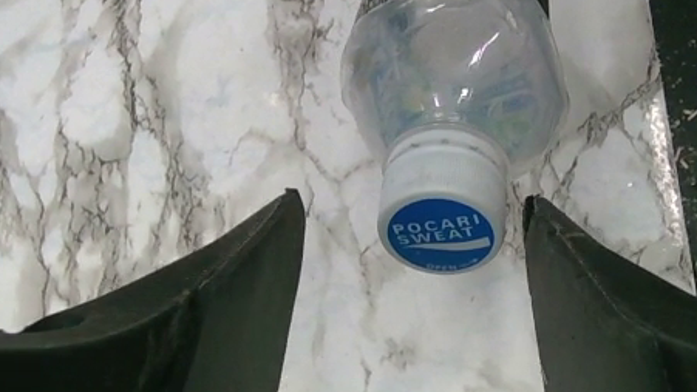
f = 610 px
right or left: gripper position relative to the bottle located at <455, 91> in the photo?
left
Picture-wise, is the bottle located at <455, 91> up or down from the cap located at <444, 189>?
up
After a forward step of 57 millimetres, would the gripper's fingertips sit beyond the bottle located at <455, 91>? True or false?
True.
